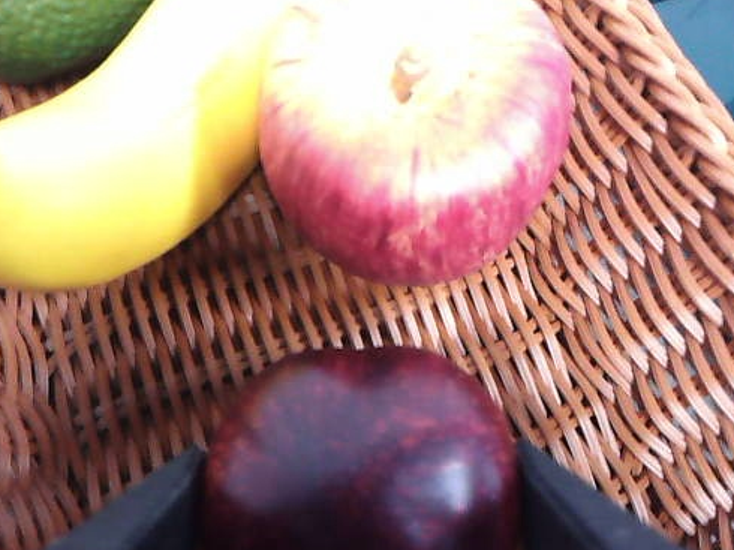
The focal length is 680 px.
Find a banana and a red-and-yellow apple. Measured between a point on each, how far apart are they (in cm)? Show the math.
Banana: at (96, 164), depth ≈ 13.3 cm
Red-and-yellow apple: at (417, 105), depth ≈ 13.2 cm
Offset in the image plane ≈ 6.3 cm
Depth offset = 13.3 - 13.2 = 0.1 cm
Distance = √(offset in the image plane² + depth offset²) = √(6.3² + 0.1²) = 6.3 cm
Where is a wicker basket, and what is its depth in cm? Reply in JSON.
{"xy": [649, 315], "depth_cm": 16.2}
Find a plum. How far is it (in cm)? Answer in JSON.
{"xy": [363, 501], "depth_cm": 10.0}
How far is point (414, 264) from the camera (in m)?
0.14
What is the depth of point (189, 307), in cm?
18.3
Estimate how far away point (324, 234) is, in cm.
14.2
